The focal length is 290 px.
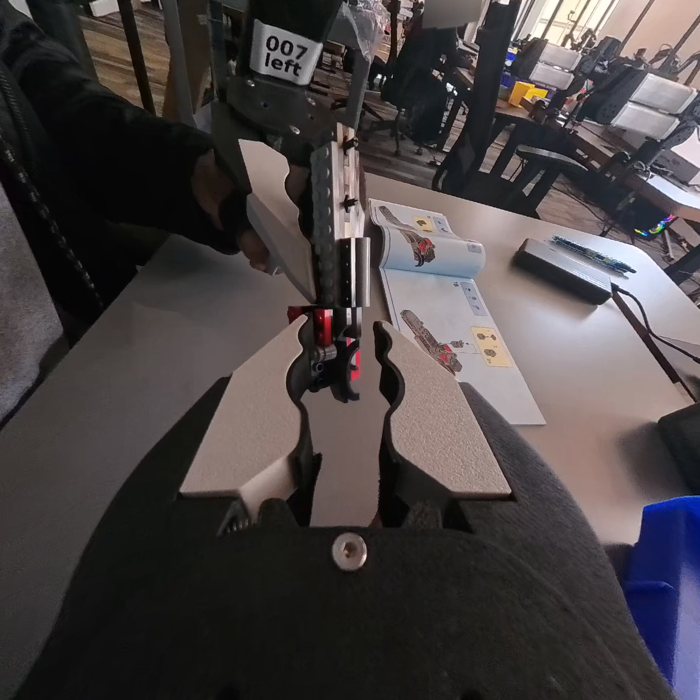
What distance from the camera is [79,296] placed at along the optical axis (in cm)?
24.6

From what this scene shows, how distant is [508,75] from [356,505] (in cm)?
292.3

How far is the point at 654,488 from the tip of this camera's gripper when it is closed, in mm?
302

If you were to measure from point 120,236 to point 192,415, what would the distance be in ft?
1.06

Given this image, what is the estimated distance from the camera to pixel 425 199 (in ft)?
1.64

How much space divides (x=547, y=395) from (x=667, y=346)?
0.824 ft

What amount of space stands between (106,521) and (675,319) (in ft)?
2.13

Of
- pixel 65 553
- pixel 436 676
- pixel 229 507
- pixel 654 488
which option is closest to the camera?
pixel 436 676

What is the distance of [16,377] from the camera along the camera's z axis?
0.18m

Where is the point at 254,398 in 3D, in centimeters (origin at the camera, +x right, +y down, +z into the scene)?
(-2.8, 1.4, 8.7)

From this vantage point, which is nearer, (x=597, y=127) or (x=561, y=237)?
(x=561, y=237)

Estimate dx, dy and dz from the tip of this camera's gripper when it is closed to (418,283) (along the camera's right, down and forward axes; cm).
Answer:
(8.2, -6.4, 19.3)

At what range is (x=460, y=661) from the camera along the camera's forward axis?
4.0 centimetres

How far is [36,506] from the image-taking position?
15.5 cm

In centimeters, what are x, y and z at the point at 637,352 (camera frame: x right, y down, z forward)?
(35.0, 0.3, 35.8)

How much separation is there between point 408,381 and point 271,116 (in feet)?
0.61

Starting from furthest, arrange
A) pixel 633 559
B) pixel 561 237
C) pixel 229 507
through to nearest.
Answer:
pixel 561 237
pixel 633 559
pixel 229 507

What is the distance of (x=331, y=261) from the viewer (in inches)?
5.56

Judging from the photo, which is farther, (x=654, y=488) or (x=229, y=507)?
(x=654, y=488)

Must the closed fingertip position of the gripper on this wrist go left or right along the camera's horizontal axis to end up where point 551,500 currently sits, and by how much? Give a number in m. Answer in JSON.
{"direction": "right", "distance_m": 0.045}

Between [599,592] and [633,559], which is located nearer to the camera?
[599,592]

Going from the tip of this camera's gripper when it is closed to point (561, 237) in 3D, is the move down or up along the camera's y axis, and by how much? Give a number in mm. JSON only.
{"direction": "up", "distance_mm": 177}

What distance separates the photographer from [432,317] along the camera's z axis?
1.036ft

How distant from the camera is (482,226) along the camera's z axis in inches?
18.98

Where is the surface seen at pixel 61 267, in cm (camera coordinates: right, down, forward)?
(-22.7, -6.5, 23.1)

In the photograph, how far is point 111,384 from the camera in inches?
7.94

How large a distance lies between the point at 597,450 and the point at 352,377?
252 millimetres
